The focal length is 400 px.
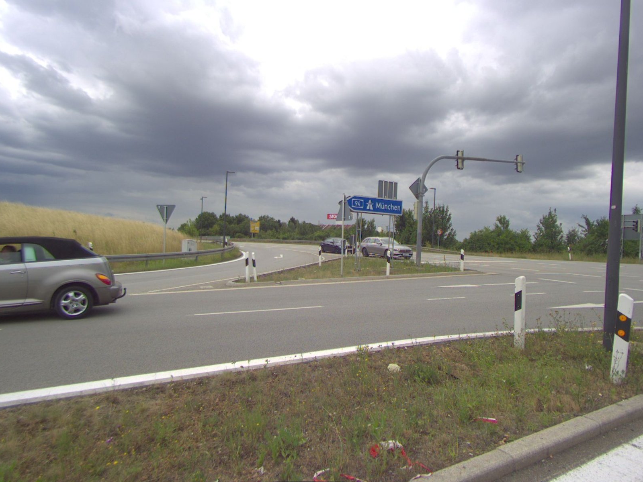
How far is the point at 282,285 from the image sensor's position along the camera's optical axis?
1243cm

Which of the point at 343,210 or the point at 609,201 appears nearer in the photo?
the point at 609,201

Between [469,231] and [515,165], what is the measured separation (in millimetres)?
22686

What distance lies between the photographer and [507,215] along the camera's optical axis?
150 ft

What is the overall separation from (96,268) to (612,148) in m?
8.59

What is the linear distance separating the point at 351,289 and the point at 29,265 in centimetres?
782

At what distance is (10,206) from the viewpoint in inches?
1136

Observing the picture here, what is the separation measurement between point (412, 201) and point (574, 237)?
32.0m

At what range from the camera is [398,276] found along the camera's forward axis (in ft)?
50.2

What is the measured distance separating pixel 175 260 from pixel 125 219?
42.6 ft

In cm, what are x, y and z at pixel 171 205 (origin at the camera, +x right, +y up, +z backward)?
(-823, 190, -2162)

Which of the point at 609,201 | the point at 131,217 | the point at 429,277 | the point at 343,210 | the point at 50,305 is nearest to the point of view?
the point at 609,201

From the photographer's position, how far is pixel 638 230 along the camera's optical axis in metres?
33.2

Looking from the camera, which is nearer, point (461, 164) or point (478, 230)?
point (461, 164)

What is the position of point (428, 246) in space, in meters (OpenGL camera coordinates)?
(11.98, -0.55, -44.47)

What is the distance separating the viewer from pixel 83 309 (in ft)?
26.3

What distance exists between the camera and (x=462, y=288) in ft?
40.2

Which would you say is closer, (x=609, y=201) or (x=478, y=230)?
(x=609, y=201)

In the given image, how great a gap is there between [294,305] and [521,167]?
69.5ft

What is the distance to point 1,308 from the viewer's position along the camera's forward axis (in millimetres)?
6755

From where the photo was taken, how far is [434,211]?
2026 inches

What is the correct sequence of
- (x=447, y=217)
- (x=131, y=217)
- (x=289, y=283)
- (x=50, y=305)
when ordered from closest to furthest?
1. (x=50, y=305)
2. (x=289, y=283)
3. (x=131, y=217)
4. (x=447, y=217)

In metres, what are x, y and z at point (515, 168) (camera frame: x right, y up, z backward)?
(12.00, 4.34, -24.79)
